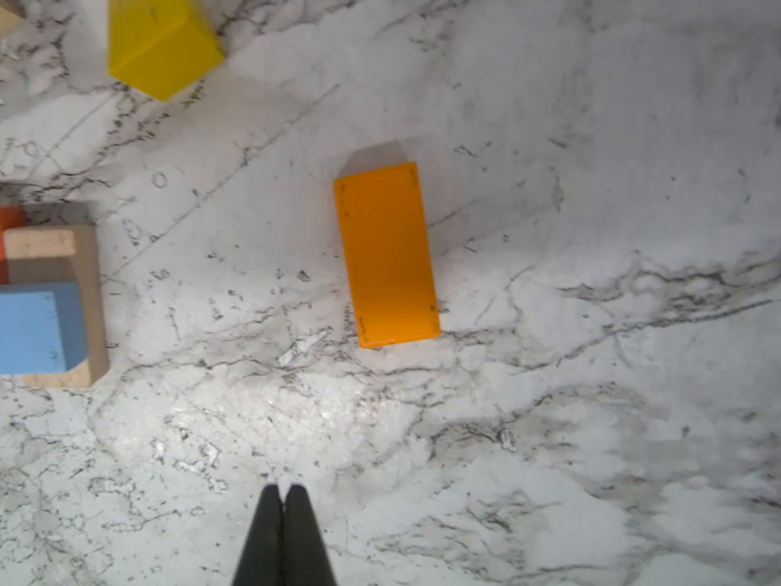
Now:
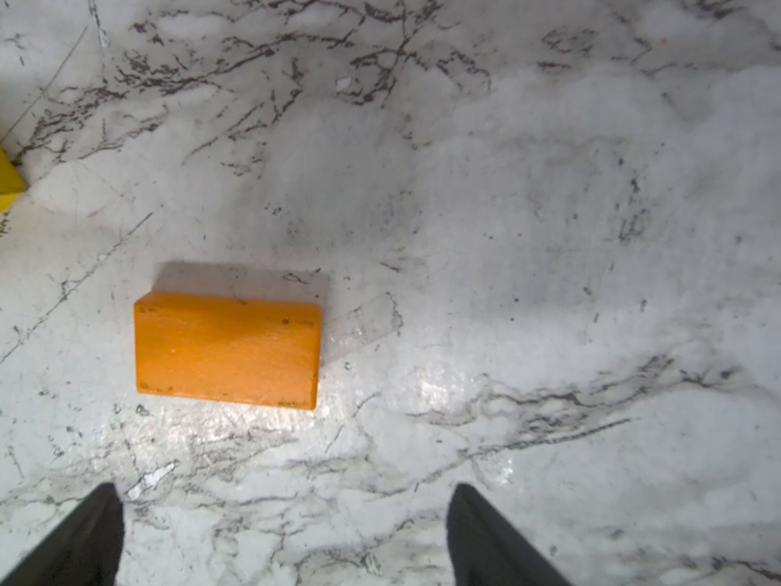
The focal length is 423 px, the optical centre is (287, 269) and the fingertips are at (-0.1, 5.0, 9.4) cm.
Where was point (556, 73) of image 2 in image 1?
out of view
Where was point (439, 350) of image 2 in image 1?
[594, 226]
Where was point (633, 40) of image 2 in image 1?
out of view
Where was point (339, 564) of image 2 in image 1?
[475, 438]
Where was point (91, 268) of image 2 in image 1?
[274, 135]
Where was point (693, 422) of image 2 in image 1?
out of view
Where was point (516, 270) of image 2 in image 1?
[675, 150]
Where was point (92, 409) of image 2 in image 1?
[256, 273]
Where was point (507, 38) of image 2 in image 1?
out of view
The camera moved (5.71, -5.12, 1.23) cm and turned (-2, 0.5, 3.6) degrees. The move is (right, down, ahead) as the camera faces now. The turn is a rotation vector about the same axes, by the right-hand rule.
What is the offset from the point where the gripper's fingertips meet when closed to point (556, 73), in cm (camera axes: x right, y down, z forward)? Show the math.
In image 1: out of view, so can't triangulate
Depth ≈ 11.9 cm
Right of the camera ≈ 7.6 cm
Down from the camera ≈ -5.2 cm
Offset = (right, down, depth) - fingertips = (7.6, -5.2, 11.9) - (-0.1, 5.0, 9.4) = (7.7, -10.2, 2.5) cm
Between the fingers? no
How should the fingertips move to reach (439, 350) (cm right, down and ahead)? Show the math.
In image 1: (594, 226)
Lens distortion: small
Corrected for the turn = (594, 226) rotated by (2, -0.5, -3.6) degrees = (586, 192)
Disparity in y = 192 - 350 = -158 px
Pixels from centre = 192 - 269 = -77 px
Depth = (focal length · move down - pixels from centre · move ahead) / disparity = (423 · (-5.12) - (-77) · 1.23) / (-158) = (-2165.76 - (-94.71)) / (-158) = -2071.05 / (-158) = 13.1 cm
Right of the camera = (x - centre x) · depth / focal length = (439 - 287) · 13.1 / 423 = 4.7 cm
Down from the camera = (y - centre y) · depth / focal length = (350 - 269) · 13.1 / 423 = 2.5 cm
Offset = (right, down, depth) - fingertips = (4.7, 2.5, 13.1) - (-0.1, 5.0, 9.4) = (4.8, -2.5, 3.7) cm
Between the fingers? no
